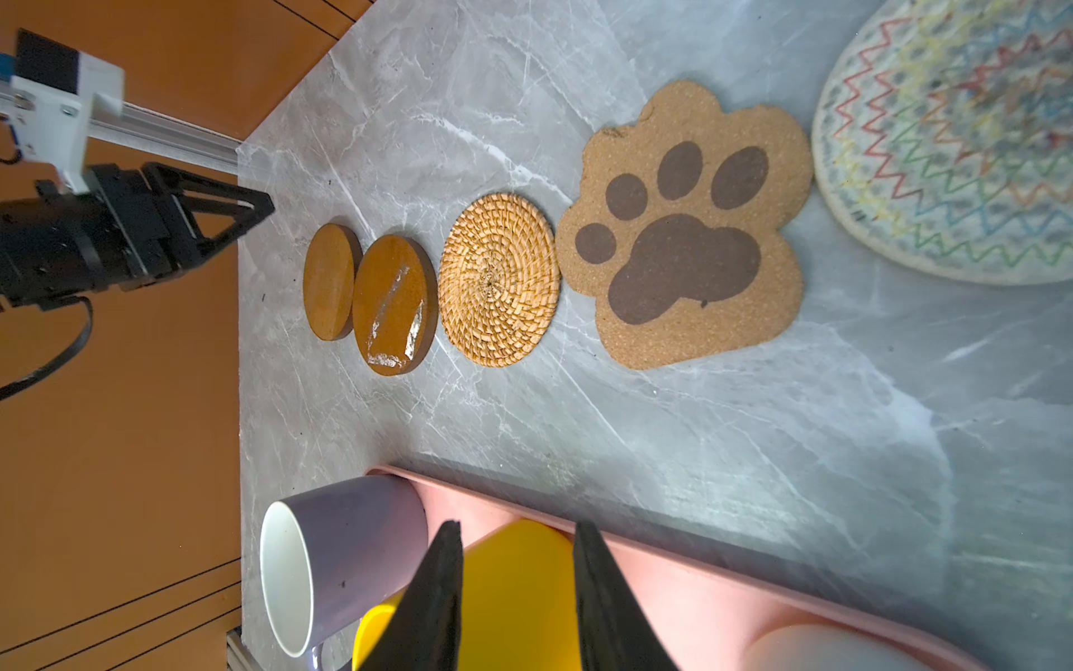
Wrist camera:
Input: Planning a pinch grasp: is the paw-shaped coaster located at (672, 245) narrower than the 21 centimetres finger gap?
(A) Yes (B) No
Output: (A)
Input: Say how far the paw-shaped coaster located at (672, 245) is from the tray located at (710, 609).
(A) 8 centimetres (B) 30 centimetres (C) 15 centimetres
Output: (C)
